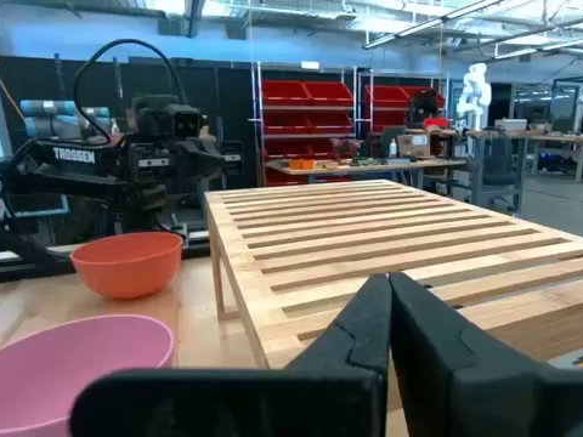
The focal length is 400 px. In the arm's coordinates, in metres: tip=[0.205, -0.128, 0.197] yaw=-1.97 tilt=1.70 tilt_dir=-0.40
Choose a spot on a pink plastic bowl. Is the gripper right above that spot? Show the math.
Pink plastic bowl: at (21, 387)
Spot straight below the gripper: (383, 417)
Offset right in the picture ≈ -0.284 m
Offset up in the picture ≈ 0.183 m
Picture right, in the arm's axes = (cos(yaw), sin(yaw)) = (cos(-1.97), sin(-1.97)) = (-0.389, -0.921)
Picture up, in the arm's axes = (-sin(yaw), cos(yaw)) = (0.921, -0.389)
Move = offset right × picture right + offset up × picture up = -0.284 × (-0.389, -0.921) + 0.183 × (0.921, -0.389) = (0.279, 0.190) m
Goal = tip + move = (0.205, -0.128) + (0.279, 0.190) = (0.484, 0.062) m
Distance to move = √(0.279² + 0.190²) = 0.338 m
Lined up (within 0.02 m)? 0.338 ≥ 0.02, so no
